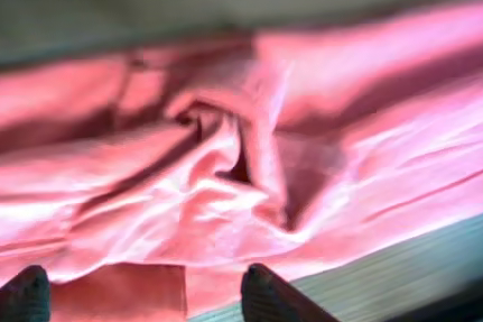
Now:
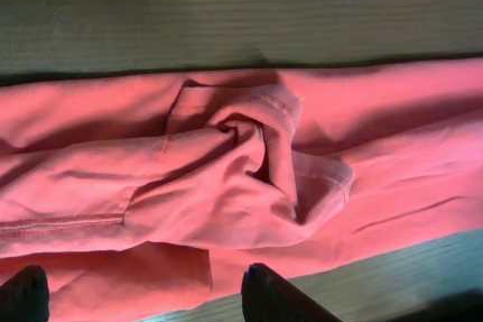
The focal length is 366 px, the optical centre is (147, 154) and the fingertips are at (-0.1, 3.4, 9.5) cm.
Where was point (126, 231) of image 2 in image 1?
[71, 258]
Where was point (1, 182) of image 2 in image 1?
out of view
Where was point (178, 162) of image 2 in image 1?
[126, 169]
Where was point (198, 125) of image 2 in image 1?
[151, 118]
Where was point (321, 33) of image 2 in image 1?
out of view
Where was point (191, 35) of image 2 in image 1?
out of view
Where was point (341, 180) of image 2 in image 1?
[338, 169]
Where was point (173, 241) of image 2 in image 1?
[136, 261]
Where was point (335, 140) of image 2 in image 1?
[333, 116]
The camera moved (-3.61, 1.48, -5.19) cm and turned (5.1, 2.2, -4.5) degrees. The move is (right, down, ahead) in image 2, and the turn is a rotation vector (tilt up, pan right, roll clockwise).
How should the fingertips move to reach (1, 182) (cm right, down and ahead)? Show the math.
Same point in image 1: out of view, so can't triangulate
Depth by eye ≈ 19.8 cm
Right of the camera = (x − centre x) × depth / focal length = (1 − 147) × 19.8 / 366 = -7.9 cm
Down from the camera = (y − centre y) × depth / focal length = (182 − 154) × 19.8 / 366 = 1.5 cm
From the fingertips = (right, down, depth) − fingertips = (-7.9, 1.5, 19.8) − (-0.1, 3.4, 9.5) = (-7.8, -1.9, 10.3) cm
Between the fingers? no
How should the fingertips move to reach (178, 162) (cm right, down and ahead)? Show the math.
Same point in image 1: (126, 169)
Lens distortion: small
Corrected for the turn = (126, 169) rotated by (-5.1, -2.2, 4.5) degrees = (109, 200)
Disparity in x = 109 − 178 = -69 px
Pixels from centre = 109 − 147 = -38 px
Depth = (focal length × move right − pixels from centre × move ahead) / disparity = (366 × (-3.61) − (-38) × (-5.19)) / (-69) = (-1321.26 − 197.22) / (-69) = -1518.48 / (-69) = 22.0 cm
Right of the camera = (x − centre x) × depth / focal length = (178 − 147) × 22.0 / 366 = 1.9 cm
Down from the camera = (y − centre y) × depth / focal length = (162 − 154) × 22.0 / 366 = 0.5 cm
From the fingertips = (right, down, depth) − fingertips = (1.9, 0.5, 22.0) − (-0.1, 3.4, 9.5) = (2.0, -2.9, 12.5) cm
Between the fingers? no
